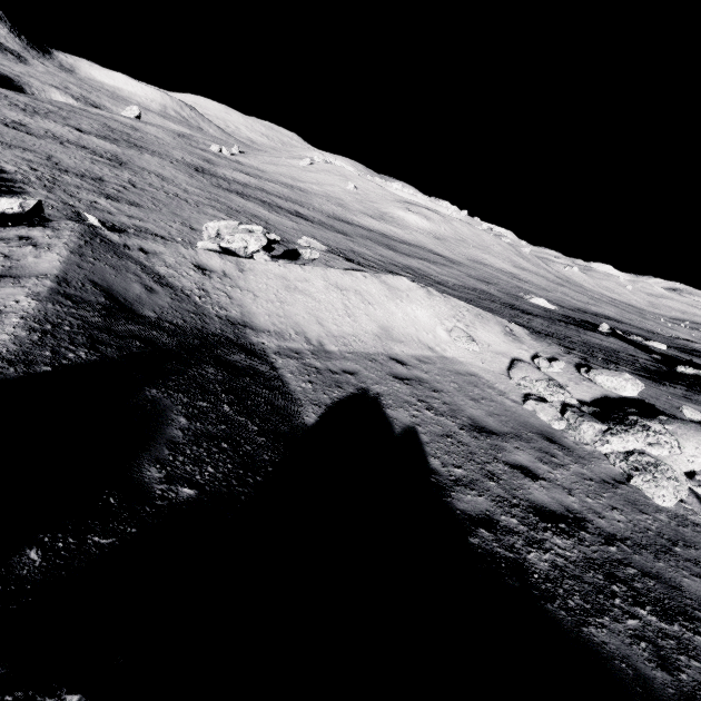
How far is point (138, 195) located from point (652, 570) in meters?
44.9

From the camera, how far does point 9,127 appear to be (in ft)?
145

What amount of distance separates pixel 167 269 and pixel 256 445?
5978 millimetres

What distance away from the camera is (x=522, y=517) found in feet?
17.2

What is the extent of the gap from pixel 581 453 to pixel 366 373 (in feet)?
16.2

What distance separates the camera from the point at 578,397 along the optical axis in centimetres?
998

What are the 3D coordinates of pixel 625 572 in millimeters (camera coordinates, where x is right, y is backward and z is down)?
(3698, -4785, 2977)

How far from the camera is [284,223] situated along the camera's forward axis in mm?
50476

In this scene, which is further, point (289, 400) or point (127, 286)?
point (127, 286)

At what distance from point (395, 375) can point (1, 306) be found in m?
7.16

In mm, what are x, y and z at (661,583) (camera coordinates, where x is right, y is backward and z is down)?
(4135, -4738, 3095)

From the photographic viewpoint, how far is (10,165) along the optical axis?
1199 inches

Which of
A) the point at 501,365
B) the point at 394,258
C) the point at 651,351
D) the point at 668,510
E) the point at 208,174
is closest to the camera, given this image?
the point at 668,510

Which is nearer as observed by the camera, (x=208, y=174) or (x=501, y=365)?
(x=501, y=365)

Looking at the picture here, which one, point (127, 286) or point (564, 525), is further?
point (127, 286)

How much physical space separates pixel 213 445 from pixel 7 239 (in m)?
7.08

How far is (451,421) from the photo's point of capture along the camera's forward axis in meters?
7.36

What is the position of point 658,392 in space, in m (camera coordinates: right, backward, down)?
(19.90, -23.01, 2.69)

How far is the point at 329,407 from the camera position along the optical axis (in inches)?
257

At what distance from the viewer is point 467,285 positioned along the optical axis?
56.9 metres

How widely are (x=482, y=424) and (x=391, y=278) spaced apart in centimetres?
702

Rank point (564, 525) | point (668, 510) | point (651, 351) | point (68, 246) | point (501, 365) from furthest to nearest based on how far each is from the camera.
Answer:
point (651, 351) > point (501, 365) > point (68, 246) > point (668, 510) > point (564, 525)

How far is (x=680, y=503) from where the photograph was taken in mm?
6791
